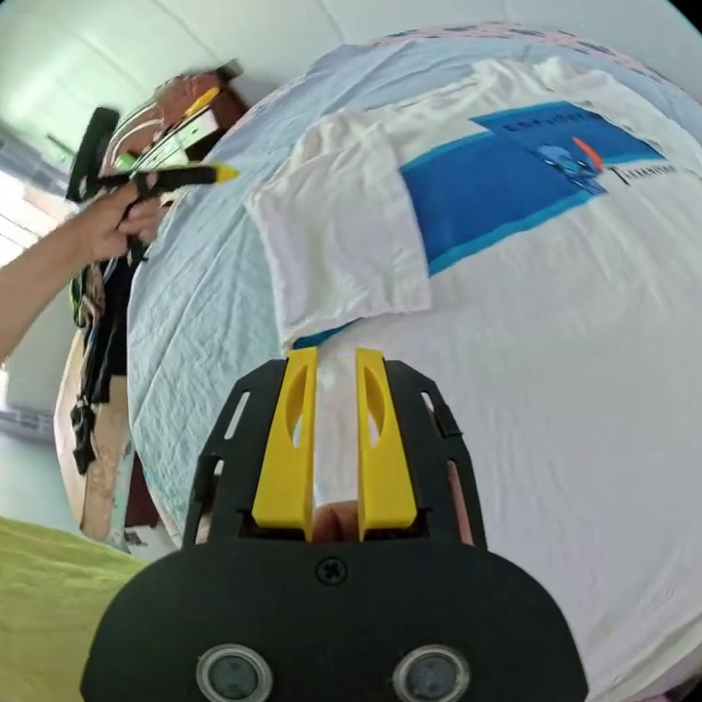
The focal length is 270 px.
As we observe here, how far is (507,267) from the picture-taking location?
6.77 inches

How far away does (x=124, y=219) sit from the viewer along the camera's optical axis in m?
0.207

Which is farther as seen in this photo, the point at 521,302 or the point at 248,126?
the point at 248,126

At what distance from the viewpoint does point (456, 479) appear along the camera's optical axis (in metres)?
0.068

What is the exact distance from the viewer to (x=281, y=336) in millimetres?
218

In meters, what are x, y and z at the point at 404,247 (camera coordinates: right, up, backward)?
(0.043, 0.083, -0.209)

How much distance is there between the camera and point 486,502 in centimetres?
13.4

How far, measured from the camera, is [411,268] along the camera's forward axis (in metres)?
0.200

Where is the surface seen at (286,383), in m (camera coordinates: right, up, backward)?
(-0.023, -0.011, -0.096)

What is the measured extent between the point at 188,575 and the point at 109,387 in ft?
4.769

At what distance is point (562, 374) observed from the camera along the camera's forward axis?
137 millimetres

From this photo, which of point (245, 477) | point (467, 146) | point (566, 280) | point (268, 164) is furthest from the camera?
point (268, 164)

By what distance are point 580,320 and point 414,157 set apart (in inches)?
8.58

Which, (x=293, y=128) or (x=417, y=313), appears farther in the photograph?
(x=293, y=128)

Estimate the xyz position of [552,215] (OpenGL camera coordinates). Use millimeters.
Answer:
(158, 107, -167)

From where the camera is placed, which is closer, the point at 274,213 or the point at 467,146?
the point at 467,146

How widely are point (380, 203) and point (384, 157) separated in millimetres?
76

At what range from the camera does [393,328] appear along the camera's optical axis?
0.626 feet

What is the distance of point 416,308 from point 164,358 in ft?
1.062

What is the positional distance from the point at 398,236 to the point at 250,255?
0.172m

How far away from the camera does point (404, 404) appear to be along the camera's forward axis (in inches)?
3.52

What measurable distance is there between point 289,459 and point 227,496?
0.020m

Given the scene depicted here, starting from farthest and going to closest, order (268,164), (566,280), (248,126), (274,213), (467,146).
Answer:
(248,126) > (268,164) > (274,213) > (467,146) > (566,280)
